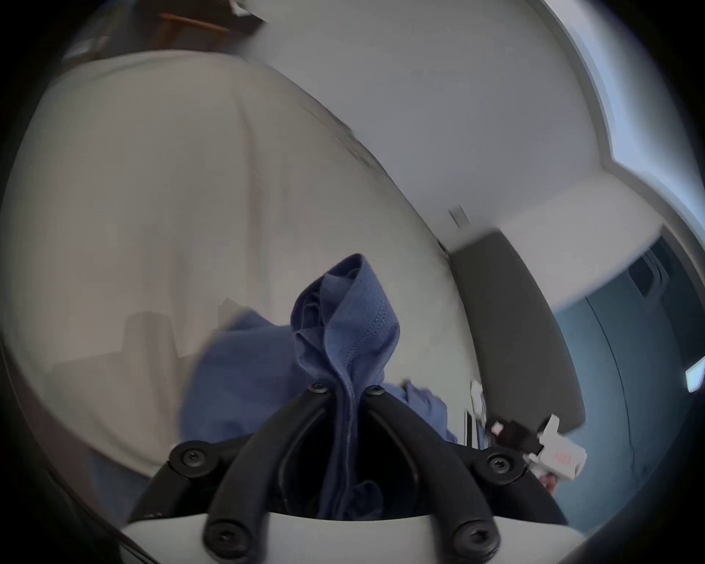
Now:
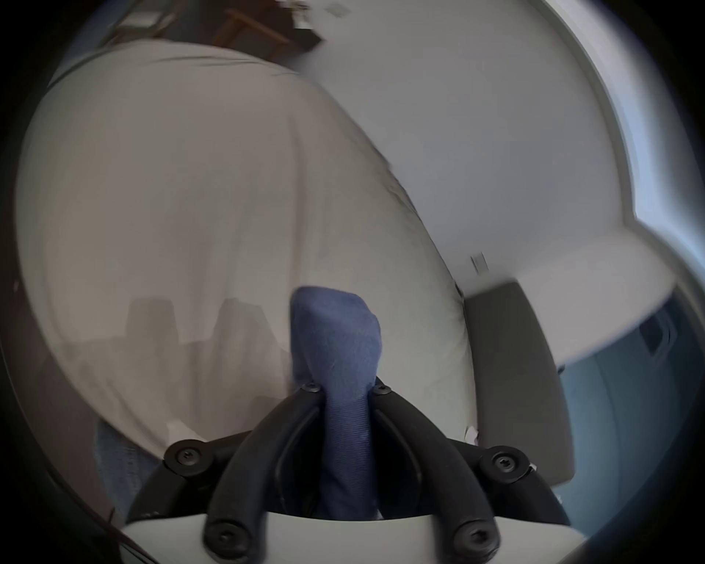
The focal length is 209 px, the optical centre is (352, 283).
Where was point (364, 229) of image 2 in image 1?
[329, 190]
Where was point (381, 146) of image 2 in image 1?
[341, 111]
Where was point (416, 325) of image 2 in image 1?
[401, 283]
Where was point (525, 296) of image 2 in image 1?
[510, 244]
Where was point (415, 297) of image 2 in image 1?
[396, 255]
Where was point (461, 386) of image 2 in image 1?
[458, 342]
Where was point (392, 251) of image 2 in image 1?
[364, 211]
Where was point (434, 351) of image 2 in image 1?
[425, 308]
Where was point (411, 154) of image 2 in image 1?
[373, 115]
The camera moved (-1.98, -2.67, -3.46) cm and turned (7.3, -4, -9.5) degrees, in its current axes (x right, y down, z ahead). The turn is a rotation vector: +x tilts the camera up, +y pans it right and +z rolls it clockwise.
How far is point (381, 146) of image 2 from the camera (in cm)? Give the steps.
In image 1: (341, 111)
Lens distortion: too large to triangulate
Estimated depth ≈ 115.7 cm
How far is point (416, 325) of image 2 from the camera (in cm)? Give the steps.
In image 1: (401, 283)
Lens distortion: small
Corrected for the turn = (401, 283) rotated by (-7.3, 4, 9.5) degrees = (414, 320)
Parallax in y = 320 − 325 = -5 px, too small to triangulate
Estimated depth ≈ 60.7 cm
